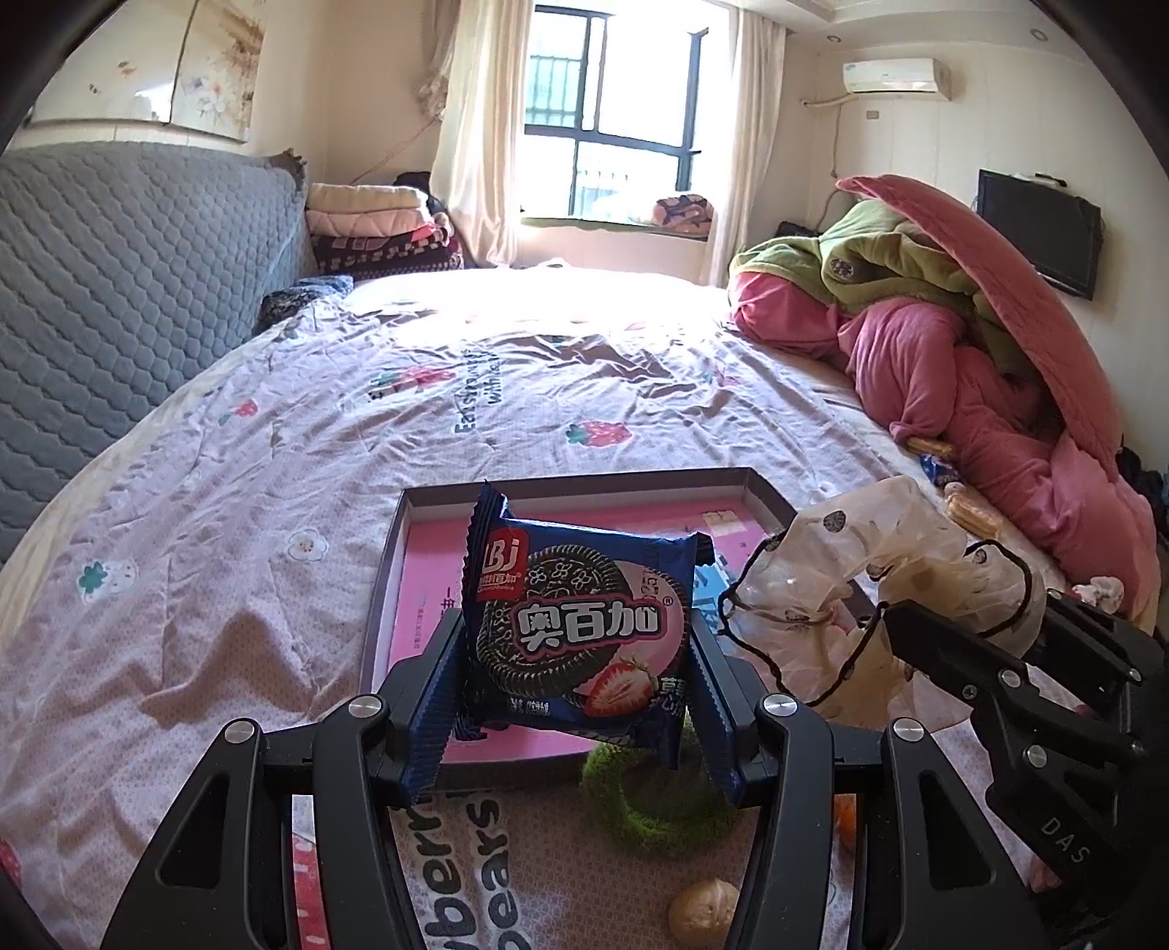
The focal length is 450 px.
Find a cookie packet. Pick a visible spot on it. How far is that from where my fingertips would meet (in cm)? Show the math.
Where the fingertips would meet: pixel (576, 618), depth ≈ 13.1 cm
Cookie packet: pixel (578, 618), depth ≈ 10.4 cm
Ahead = object depth − fingertip depth = 10.4 − 13.1 = -2.7 cm
Right of the fingertips ≈ 0.0 cm
Down from the fingertips ≈ -0.7 cm
Distance = √(ahead² + right² + down²) = √((-2.7)² + 0.0² + (-0.7)²) = 2.8 cm
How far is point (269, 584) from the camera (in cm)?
25.6
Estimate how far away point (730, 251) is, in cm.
250.6
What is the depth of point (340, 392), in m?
0.516
